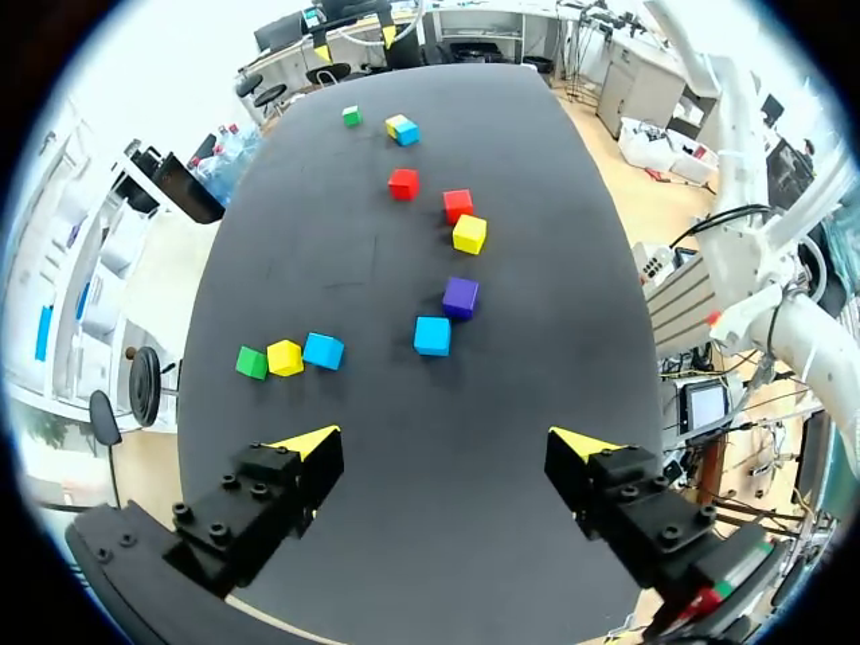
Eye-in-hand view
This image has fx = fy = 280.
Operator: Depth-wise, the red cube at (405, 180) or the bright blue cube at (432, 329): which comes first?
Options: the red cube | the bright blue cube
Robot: the bright blue cube
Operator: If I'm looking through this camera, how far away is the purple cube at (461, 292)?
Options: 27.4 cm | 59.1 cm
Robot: 27.4 cm
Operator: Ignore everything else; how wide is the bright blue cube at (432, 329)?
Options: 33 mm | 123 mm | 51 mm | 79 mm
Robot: 33 mm
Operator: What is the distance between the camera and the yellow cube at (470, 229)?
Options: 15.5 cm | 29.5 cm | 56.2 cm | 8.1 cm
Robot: 29.5 cm
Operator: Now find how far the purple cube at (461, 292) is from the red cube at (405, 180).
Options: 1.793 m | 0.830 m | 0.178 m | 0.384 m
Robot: 0.178 m
